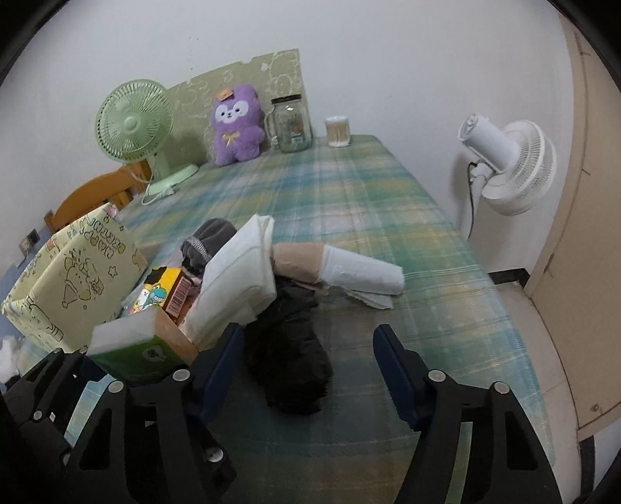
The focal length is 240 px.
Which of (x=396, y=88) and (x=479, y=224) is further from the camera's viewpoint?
(x=479, y=224)

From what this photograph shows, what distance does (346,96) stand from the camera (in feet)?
1.690

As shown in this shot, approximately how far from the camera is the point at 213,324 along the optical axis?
13.1cm

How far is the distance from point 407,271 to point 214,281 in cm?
14.7

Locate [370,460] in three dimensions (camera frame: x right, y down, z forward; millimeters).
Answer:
(31, 99, 90)

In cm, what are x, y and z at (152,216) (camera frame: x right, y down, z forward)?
(-31.0, -10.1, 39.5)

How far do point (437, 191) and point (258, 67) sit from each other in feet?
2.172

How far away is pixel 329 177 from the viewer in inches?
13.99

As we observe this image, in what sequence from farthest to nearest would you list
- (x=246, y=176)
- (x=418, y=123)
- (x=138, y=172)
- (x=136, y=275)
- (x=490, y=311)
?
(x=138, y=172) > (x=418, y=123) > (x=246, y=176) > (x=136, y=275) > (x=490, y=311)

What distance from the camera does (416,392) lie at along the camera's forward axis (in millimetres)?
65

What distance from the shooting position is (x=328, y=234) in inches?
9.42

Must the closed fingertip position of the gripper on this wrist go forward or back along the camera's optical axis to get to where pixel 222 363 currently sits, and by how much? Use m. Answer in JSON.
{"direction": "back", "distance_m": 0.044}

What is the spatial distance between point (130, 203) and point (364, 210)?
0.652 meters

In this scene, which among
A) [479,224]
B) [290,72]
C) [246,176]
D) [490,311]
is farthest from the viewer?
[479,224]

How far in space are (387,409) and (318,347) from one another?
54 millimetres

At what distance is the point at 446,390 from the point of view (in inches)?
2.43

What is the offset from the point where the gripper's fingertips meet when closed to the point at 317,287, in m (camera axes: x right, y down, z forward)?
(0.005, -0.023, 0.029)

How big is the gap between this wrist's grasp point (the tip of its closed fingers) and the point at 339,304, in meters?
0.049

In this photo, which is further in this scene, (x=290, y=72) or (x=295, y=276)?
(x=290, y=72)

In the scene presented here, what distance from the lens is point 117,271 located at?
0.200m

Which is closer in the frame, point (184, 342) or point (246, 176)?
point (184, 342)

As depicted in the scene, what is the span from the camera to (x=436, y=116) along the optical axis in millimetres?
518

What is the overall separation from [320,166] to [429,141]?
0.422 metres

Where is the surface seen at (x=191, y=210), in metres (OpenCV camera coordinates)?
(-0.198, -0.095, 0.362)

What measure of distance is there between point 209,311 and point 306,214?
177 millimetres

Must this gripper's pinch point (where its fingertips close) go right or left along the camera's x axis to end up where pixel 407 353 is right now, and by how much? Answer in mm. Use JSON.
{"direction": "right", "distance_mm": 38}

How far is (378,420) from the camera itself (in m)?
0.106
